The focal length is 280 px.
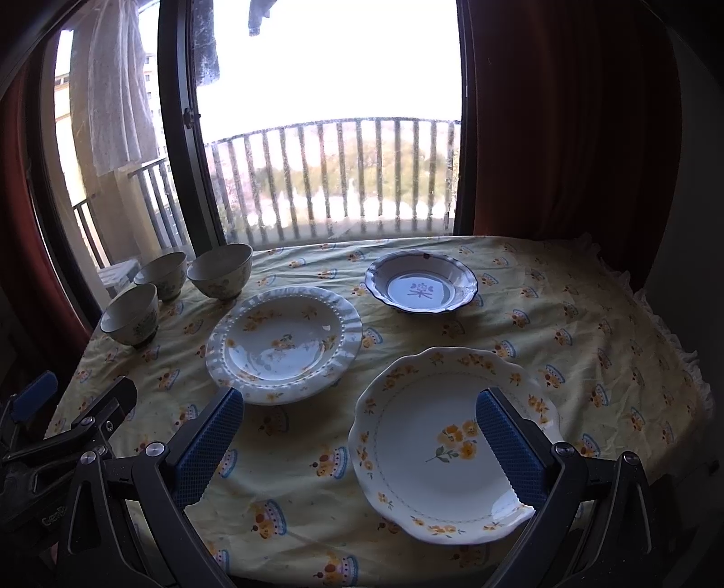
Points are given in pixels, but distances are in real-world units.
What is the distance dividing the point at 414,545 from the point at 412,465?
0.080 meters

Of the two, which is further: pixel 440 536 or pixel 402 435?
pixel 402 435

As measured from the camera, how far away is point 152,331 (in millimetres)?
364

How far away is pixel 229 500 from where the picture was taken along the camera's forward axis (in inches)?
8.01

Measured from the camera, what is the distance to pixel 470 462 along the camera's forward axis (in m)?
0.226

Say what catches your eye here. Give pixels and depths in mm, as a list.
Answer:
- ribbed white plate [284,342]: 366 mm
- yellow-flowered scalloped plate [446,446]: 243 mm
- blue-rimmed dish [422,287]: 448 mm

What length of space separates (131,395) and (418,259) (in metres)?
0.463

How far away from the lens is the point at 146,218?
6.374 feet

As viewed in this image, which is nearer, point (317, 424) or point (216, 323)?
point (317, 424)

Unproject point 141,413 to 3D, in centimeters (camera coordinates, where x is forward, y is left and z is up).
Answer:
(27.1, 29.4, -13.9)

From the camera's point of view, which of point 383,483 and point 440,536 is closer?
point 440,536

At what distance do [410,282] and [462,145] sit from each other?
46.3 centimetres

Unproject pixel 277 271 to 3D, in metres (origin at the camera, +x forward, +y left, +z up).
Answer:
(0.527, 0.161, 0.076)

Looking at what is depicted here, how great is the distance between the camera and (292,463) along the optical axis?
0.242m

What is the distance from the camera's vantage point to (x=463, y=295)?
1.306 ft

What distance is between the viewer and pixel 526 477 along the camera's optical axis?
0.208 ft

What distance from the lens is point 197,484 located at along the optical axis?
0.065m

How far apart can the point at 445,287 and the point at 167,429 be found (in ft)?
1.499
